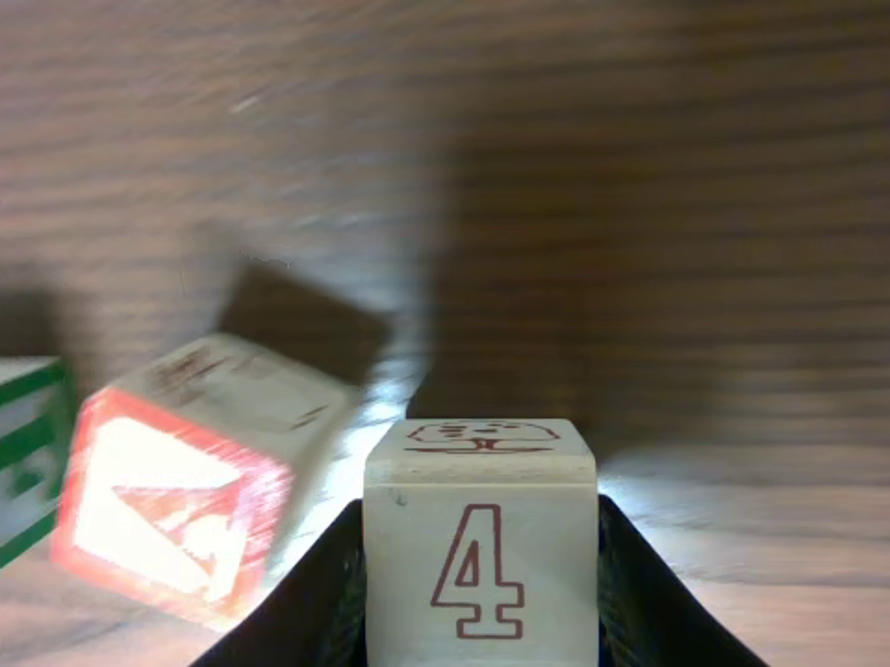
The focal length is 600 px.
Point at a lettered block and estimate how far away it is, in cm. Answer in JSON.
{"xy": [479, 503], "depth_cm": 8.0}
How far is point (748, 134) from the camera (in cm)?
9.2
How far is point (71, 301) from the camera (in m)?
0.111
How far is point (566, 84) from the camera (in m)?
0.093
